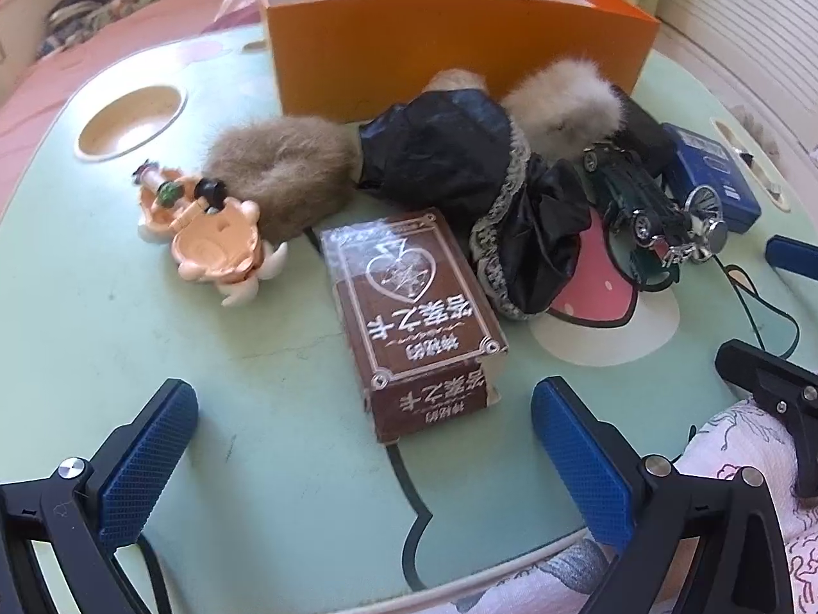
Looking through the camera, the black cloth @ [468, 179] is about 0.117 metres away.
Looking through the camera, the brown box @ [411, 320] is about 0.101 metres away.
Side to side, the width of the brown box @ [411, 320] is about 0.039 metres.
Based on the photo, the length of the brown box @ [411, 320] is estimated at 0.062 metres.
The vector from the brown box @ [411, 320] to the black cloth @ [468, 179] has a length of 0.048 metres.
